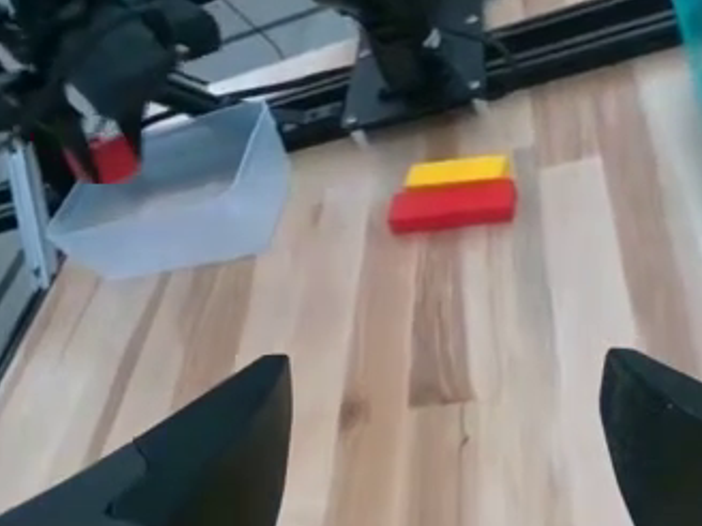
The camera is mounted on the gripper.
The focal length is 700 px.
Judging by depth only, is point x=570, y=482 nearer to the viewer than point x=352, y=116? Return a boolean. True
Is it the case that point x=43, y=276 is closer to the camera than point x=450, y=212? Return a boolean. False
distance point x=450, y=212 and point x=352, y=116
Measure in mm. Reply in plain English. Estimated: 159 millimetres.
